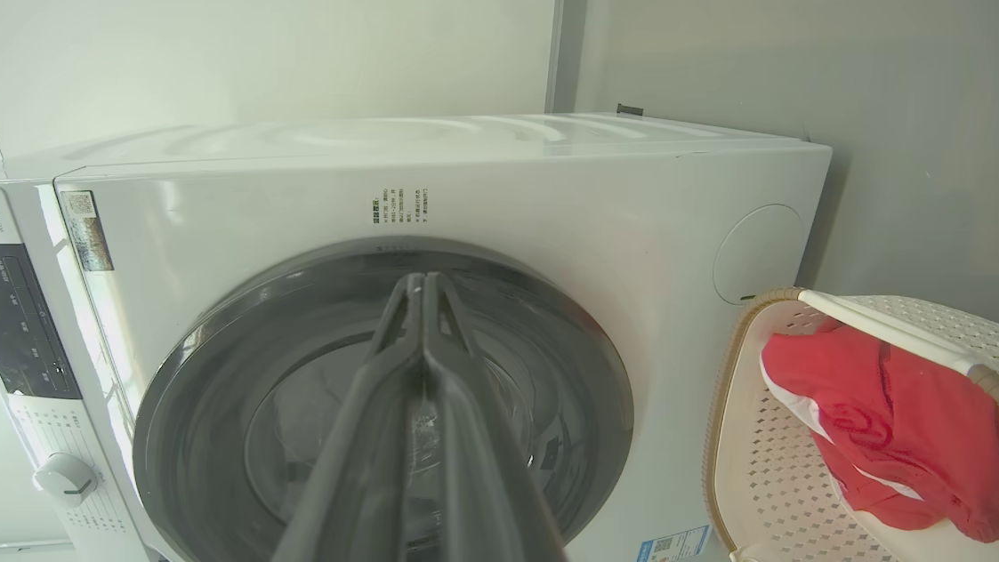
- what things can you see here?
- a washing machine, a basket, some red and white fabric, a dark gripper and the walls behind.
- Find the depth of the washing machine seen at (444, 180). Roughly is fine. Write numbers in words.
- three hundred eighty-nine millimetres
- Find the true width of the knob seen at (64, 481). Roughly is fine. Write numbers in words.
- sixty-one millimetres
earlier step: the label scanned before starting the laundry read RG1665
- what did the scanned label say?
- RG1665
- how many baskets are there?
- just one
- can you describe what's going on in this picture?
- a dark gripper is in front of the round door of a white front-loading washer, with a pale basket of red cloth off to one side.
